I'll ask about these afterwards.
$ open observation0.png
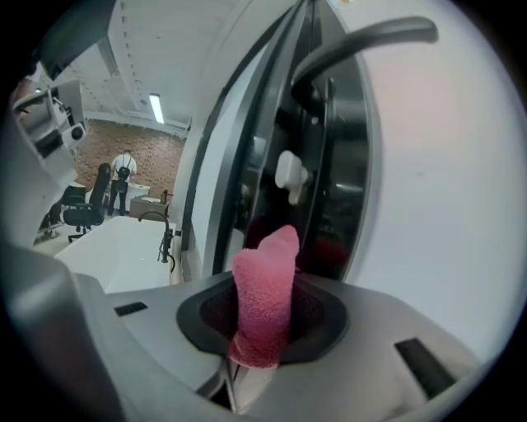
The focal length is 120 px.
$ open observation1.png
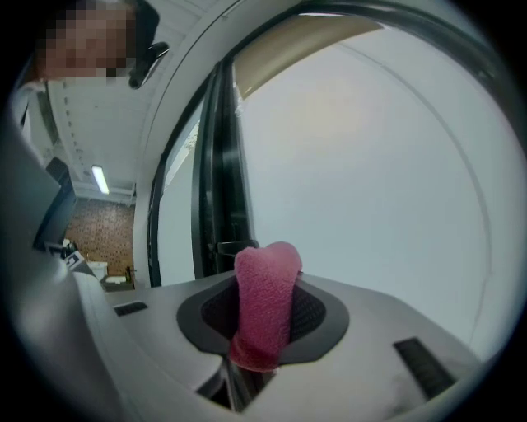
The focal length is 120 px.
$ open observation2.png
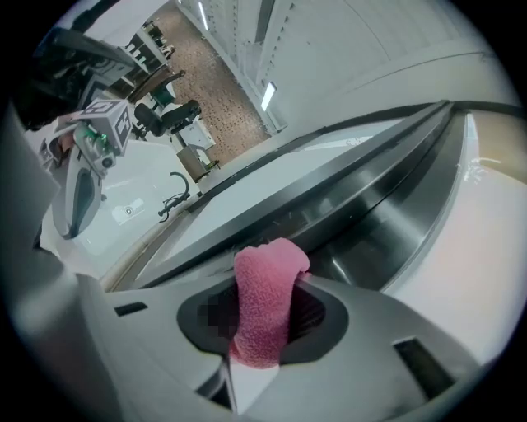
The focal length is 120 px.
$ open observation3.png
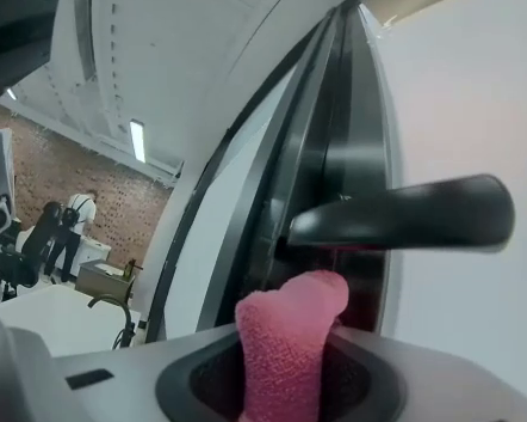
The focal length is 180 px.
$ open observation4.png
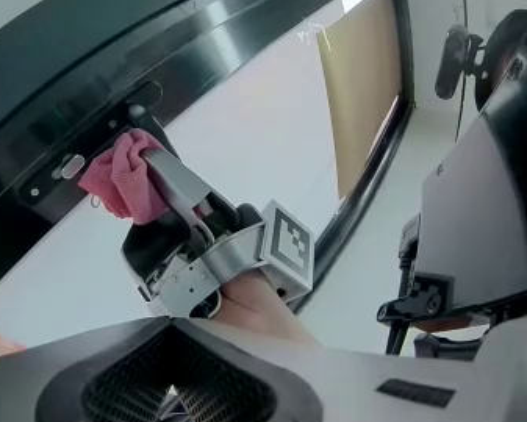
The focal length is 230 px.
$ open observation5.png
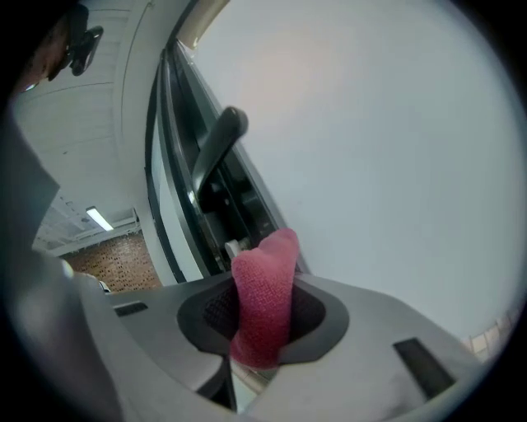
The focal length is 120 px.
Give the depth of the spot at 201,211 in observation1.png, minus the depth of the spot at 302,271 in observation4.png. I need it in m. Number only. 0.07
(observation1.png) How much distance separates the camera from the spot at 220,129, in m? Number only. 0.37
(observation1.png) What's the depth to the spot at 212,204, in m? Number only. 0.29
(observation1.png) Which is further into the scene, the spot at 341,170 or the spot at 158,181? spot at 158,181
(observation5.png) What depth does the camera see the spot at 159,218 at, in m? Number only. 1.29
